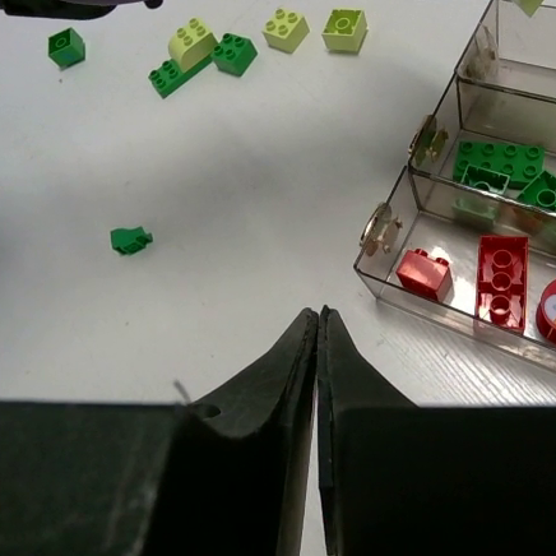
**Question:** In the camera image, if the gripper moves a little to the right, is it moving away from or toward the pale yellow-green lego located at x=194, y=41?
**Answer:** away from

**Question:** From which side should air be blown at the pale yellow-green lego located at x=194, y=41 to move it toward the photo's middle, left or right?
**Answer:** left

